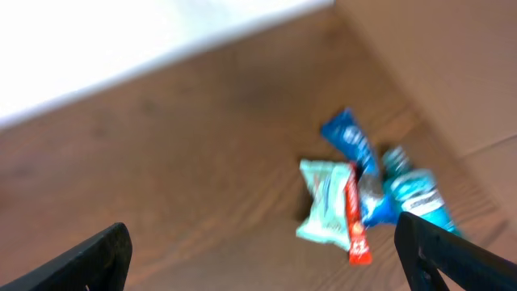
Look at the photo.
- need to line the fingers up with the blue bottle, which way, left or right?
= right
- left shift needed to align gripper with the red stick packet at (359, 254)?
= nope
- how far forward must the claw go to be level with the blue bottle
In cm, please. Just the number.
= 28
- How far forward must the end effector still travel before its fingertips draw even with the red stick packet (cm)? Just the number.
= 23
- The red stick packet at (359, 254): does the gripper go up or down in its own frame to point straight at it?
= down
